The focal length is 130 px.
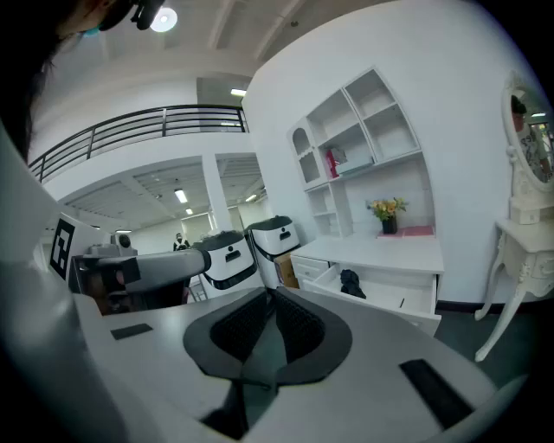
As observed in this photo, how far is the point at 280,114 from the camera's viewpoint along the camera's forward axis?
1.447 meters

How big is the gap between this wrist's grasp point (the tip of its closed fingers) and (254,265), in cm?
134.4

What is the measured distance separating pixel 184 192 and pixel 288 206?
3.035 meters

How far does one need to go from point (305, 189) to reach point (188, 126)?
2.460 m

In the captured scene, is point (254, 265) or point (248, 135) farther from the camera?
point (248, 135)

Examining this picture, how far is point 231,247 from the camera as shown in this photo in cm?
117.5

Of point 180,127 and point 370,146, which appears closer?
point 370,146

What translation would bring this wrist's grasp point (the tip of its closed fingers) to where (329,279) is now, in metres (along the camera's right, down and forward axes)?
(0.323, 0.297, 0.608)

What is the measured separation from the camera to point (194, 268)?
104 millimetres

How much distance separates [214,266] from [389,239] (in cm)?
138.4

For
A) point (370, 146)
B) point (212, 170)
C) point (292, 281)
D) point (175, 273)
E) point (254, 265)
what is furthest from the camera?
point (212, 170)

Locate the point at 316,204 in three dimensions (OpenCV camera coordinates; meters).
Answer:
(0.404, -0.168, 1.288)

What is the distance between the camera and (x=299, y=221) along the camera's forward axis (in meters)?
1.737

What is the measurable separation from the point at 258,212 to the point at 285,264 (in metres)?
3.489

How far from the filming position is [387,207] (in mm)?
657

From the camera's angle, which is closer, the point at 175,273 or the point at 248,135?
the point at 175,273

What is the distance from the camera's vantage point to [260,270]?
154.8cm

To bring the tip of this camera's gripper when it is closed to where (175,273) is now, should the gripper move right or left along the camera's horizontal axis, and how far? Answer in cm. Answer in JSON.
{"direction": "left", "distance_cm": 8.2}

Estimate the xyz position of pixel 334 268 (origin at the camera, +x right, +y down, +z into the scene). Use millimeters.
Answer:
(360, 294, 750)

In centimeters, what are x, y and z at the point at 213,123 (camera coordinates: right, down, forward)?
(-122.6, -191.1, 206.3)

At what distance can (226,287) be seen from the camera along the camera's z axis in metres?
1.079

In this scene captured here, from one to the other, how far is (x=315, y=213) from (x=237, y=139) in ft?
6.113

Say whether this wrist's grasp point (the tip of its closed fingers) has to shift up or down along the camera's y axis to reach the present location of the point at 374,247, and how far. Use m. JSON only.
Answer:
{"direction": "down", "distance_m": 0.114}

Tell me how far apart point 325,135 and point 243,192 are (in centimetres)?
340.5

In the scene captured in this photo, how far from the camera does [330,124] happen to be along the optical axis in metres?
1.032

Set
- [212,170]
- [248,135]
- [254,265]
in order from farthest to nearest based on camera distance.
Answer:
[248,135], [212,170], [254,265]

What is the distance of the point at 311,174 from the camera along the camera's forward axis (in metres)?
1.198
